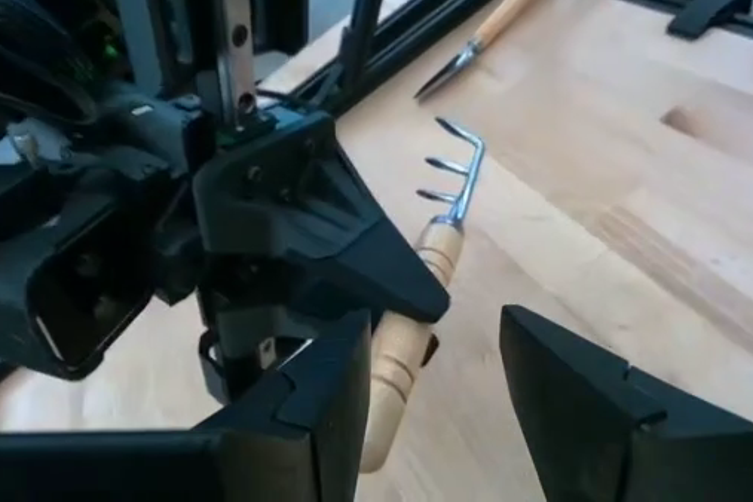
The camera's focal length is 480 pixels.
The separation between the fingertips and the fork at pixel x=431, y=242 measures 6.1 cm.
